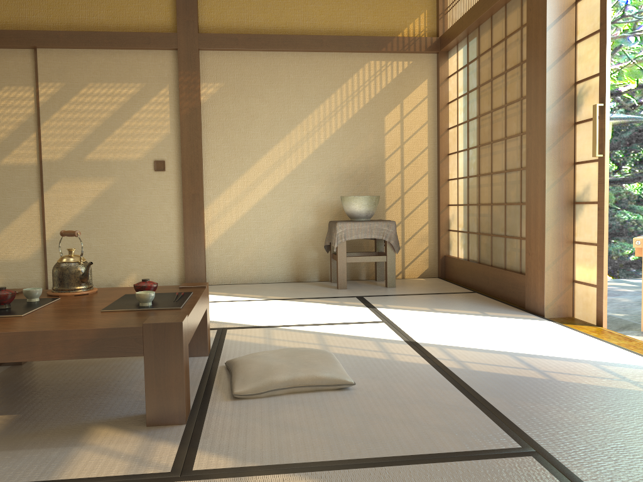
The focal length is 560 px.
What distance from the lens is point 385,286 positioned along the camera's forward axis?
4.98 meters

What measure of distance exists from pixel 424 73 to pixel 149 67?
8.67 feet

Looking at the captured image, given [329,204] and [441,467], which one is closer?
[441,467]

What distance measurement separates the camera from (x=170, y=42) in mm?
5154

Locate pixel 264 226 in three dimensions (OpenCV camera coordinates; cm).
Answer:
(-55, -14, 542)

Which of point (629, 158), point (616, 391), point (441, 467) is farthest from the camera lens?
point (629, 158)

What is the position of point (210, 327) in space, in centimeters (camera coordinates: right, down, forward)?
(-68, 53, 341)

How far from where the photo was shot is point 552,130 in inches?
137

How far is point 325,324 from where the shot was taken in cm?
343

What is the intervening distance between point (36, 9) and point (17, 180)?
5.13 feet

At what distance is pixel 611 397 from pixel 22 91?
5.28 metres

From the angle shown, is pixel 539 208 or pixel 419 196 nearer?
pixel 539 208

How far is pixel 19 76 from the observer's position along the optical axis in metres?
5.11

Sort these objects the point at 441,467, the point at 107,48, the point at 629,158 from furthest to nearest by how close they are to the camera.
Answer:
1. the point at 629,158
2. the point at 107,48
3. the point at 441,467

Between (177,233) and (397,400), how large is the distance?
372cm

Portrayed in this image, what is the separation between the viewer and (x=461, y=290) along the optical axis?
4.68 m

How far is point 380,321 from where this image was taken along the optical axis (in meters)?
3.51

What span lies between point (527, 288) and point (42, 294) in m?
2.94

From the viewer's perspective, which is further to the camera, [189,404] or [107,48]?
[107,48]

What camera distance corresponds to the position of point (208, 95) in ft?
17.3

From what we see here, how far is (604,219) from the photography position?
3226 millimetres

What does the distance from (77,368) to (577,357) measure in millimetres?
2326

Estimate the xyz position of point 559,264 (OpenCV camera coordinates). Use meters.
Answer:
(1.52, 0.15, 3.54)
